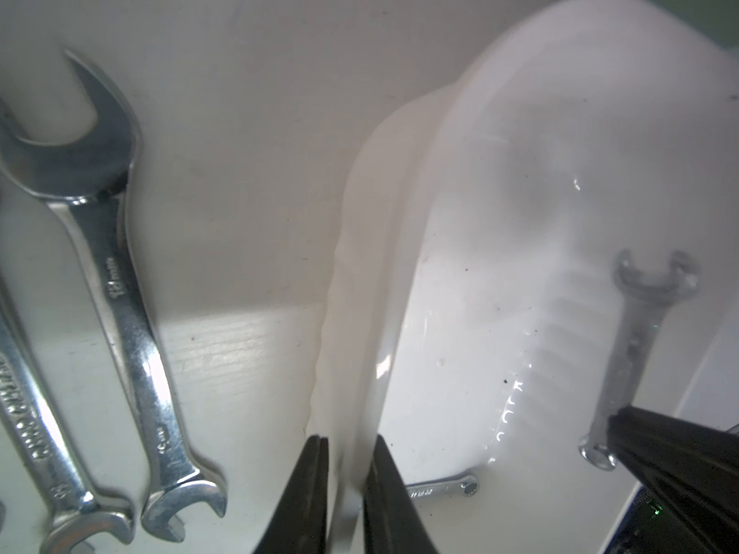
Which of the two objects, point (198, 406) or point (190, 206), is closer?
point (190, 206)

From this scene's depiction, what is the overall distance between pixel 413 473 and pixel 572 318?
0.123 metres

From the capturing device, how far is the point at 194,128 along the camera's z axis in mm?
92

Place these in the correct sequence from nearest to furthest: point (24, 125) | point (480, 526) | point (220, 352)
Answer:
point (24, 125) < point (220, 352) < point (480, 526)

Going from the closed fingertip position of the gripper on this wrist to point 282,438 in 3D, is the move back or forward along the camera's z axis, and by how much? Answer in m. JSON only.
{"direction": "forward", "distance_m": 0.048}

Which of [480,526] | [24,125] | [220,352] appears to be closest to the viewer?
[24,125]

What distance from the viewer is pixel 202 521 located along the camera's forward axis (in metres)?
0.140

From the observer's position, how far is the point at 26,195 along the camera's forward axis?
0.263 feet

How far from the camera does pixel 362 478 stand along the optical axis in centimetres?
7.6

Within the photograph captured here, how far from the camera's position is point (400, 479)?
76 millimetres

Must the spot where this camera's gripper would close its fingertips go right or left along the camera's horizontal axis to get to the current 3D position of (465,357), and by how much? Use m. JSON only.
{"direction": "right", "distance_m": 0.057}

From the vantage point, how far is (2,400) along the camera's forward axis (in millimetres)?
92

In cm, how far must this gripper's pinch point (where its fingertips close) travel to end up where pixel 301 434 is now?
6.2

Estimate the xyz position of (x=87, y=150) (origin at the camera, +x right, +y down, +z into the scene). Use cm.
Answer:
(-8.0, -3.4, 8.2)

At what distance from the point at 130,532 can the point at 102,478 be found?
28 mm

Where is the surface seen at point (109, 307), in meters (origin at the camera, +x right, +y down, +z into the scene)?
(-0.086, 0.009, 0.097)

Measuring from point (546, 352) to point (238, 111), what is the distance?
0.642 feet

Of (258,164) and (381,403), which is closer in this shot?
(381,403)

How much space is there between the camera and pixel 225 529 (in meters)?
0.147

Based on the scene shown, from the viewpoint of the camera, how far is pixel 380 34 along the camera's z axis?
0.105 metres

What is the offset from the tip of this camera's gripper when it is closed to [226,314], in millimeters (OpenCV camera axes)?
(-48, -36, 19)

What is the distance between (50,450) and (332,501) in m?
0.106

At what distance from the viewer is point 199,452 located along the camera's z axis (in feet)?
0.421

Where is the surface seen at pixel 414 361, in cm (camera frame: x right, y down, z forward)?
(2.1, 3.9, 15.5)

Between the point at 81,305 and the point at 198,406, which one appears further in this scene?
the point at 198,406

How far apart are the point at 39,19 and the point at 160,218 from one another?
2.04 inches
